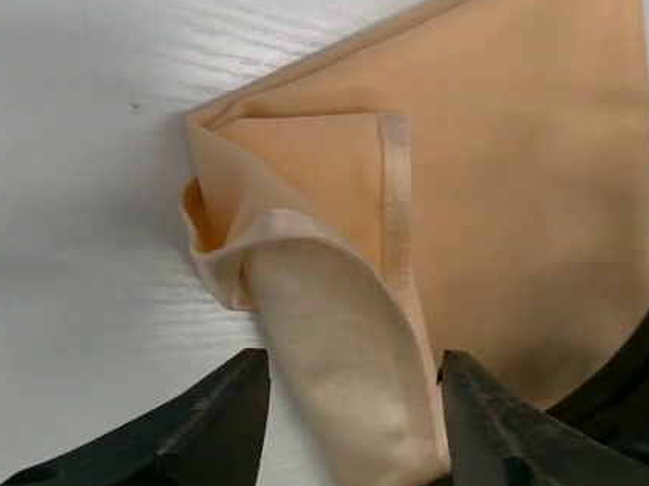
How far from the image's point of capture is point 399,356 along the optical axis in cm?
19.7

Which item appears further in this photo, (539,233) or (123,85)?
(539,233)

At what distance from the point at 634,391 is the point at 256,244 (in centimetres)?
13.9

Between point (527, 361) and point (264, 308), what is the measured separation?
0.472 feet

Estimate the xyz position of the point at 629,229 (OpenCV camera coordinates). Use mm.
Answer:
(151, -7, 285)

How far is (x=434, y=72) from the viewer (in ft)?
0.704

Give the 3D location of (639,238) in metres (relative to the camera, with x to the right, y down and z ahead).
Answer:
(0.158, -0.003, 0.290)

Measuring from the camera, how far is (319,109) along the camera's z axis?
19.9cm

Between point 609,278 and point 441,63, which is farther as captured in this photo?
point 609,278

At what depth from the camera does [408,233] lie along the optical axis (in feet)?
0.707

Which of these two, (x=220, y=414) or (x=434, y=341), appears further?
(x=434, y=341)

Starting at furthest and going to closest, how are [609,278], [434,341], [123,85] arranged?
[609,278] > [434,341] > [123,85]

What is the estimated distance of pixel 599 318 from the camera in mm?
287

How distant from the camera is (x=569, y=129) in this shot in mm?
250

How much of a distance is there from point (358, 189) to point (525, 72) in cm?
8.7

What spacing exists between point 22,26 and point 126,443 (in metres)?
0.118

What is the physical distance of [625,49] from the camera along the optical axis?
9.94 inches

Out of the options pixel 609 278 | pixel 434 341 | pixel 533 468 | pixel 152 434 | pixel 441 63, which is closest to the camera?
pixel 533 468

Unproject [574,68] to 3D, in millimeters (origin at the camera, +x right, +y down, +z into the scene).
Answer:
(102, -71, 243)

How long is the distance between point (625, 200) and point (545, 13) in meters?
0.102

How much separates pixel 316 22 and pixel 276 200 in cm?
6.2

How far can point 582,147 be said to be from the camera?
10.09 inches

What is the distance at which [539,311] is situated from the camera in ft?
0.875
